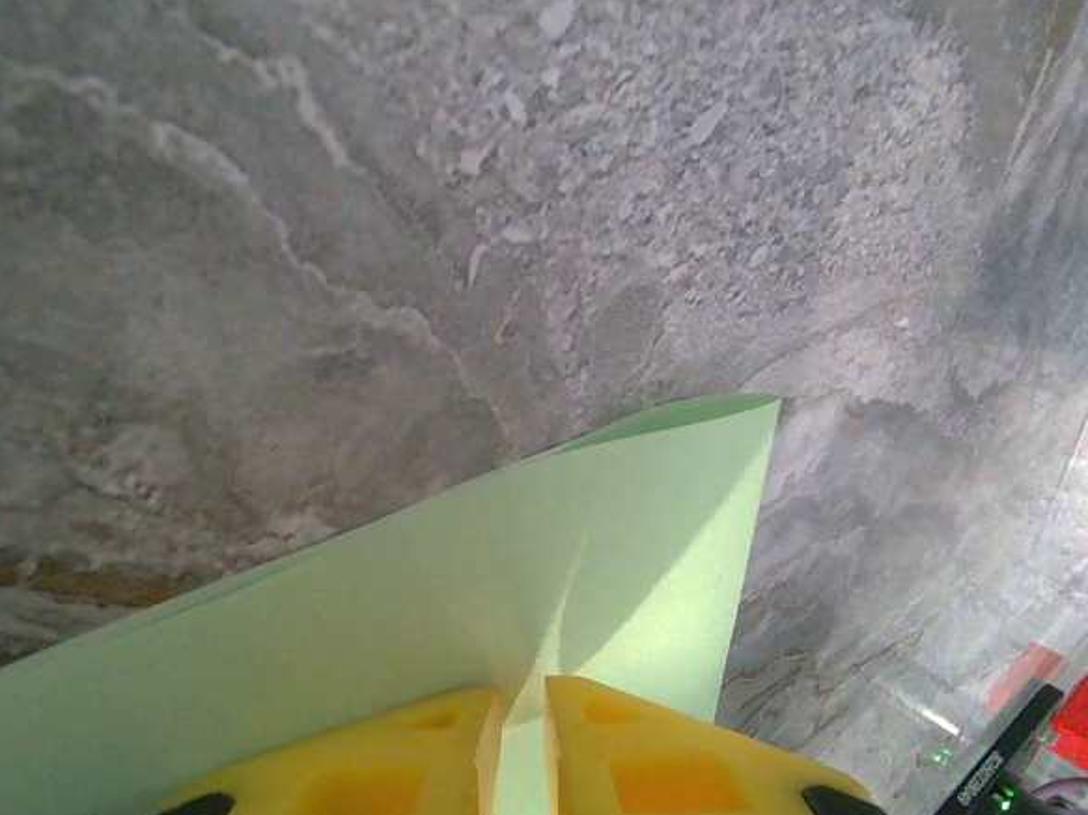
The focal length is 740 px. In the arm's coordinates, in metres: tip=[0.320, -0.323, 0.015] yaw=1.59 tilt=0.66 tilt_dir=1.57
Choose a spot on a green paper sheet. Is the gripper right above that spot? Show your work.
Green paper sheet: pixel (592, 560)
Spot straight below the gripper: (509, 716)
Offset right in the image ≈ 0.013 m
Offset up in the image ≈ 0.019 m
Image right, in the arm's axes = (cos(yaw), sin(yaw)) = (cos(1.59), sin(1.59)) = (-0.019, 1.000)
Image up, in the arm's axes = (-sin(yaw), cos(yaw)) = (-1.000, -0.019)
Move = offset right · image right + offset up · image up = 0.013 · (-0.019, 1.000) + 0.019 · (-1.000, -0.019) = (-0.019, 0.013) m
Target = tip + move = (0.320, -0.323) + (-0.019, 0.013) = (0.301, -0.310) m
Length of the move = √((-0.019)² + 0.013²) = 0.023 m
Lined up (within 0.02 m)? 0.023 ≥ 0.02, so no
